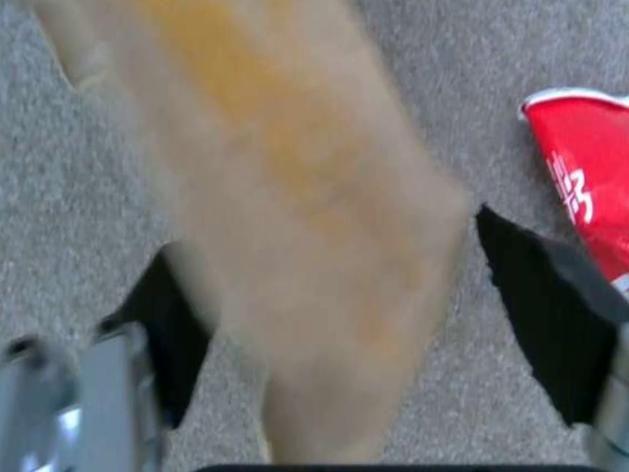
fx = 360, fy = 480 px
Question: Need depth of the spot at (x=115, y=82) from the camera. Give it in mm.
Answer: The spot at (x=115, y=82) has a depth from the camera of 190 mm.

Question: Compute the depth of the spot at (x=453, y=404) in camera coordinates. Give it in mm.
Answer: The distance between the lens and the spot at (x=453, y=404) is 192 mm.

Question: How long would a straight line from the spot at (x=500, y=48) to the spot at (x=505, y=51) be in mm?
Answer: Taking depth into account, the spot at (x=500, y=48) and the spot at (x=505, y=51) are 3 mm apart.

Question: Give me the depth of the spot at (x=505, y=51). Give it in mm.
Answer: Looking through the camera, the spot at (x=505, y=51) is about 209 mm away.

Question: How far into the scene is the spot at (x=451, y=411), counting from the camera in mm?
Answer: The camera is separated from the spot at (x=451, y=411) by 192 mm.

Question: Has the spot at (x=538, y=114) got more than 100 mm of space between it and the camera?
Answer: Yes

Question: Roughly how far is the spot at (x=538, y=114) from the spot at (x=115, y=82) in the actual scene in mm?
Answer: The spot at (x=538, y=114) and the spot at (x=115, y=82) sit about 223 mm from each other.

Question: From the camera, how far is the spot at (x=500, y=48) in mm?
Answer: The estimated depth of the spot at (x=500, y=48) from the camera is 209 mm.

